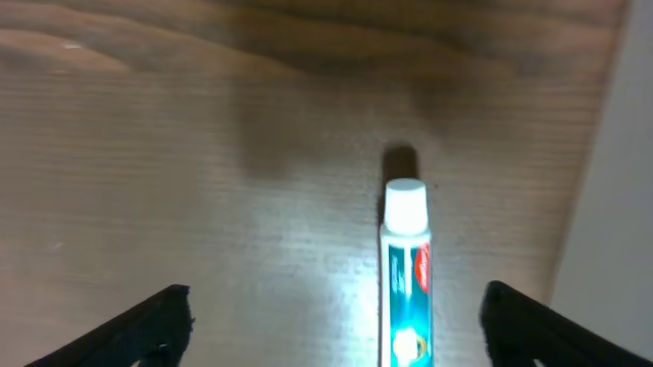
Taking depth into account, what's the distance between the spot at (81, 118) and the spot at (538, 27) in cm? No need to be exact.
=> 20
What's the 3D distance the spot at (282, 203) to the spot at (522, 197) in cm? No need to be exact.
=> 11
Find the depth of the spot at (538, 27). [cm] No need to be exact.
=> 13
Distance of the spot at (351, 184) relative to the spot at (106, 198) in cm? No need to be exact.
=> 12
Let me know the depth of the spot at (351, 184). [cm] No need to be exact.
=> 15
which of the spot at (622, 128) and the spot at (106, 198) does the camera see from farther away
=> spot at (106, 198)
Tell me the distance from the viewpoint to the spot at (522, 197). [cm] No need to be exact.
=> 15
